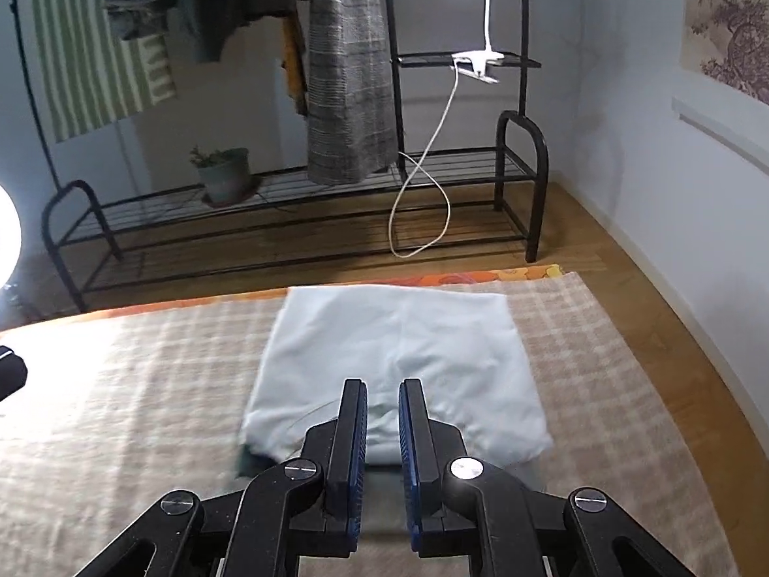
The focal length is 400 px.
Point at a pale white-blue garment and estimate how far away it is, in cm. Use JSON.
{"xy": [376, 335], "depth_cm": 38.9}
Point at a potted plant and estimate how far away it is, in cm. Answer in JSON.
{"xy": [224, 173], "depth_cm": 97.1}
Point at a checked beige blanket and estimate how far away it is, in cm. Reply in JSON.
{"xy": [130, 408], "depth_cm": 39.6}
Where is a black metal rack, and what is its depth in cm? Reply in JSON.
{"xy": [496, 164], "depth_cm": 123.1}
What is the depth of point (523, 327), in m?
0.47
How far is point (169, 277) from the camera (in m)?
1.16
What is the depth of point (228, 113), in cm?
125.1
